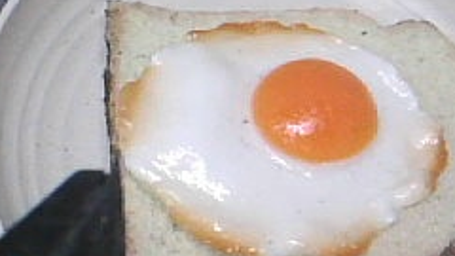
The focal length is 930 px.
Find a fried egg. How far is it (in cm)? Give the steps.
Position in the image: (311, 110)
Edges: (186, 41), (374, 236)
Apparent size = √((374 − 186)² + (236 − 41)²) = 271 px
Real size ≈ 8.8 cm
Depth = focal length × real size / apparent size = 930 × 8.8 / 271 = 30.2 cm
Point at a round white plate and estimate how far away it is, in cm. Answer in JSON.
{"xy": [50, 31], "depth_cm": 31.8}
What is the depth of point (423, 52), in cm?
33.9
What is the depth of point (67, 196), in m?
0.10
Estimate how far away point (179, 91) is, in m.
0.29
